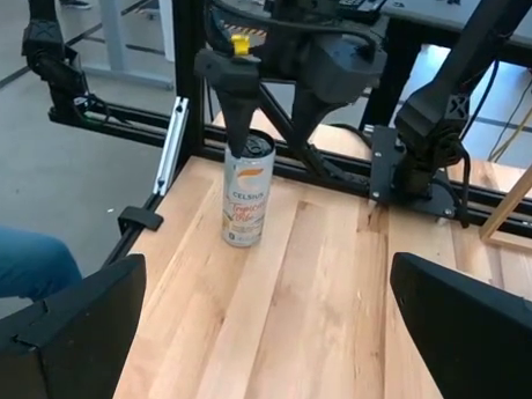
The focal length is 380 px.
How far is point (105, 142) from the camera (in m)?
1.914
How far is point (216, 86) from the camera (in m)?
0.307
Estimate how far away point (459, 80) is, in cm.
47.5
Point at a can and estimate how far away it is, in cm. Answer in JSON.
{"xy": [249, 170], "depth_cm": 41.4}
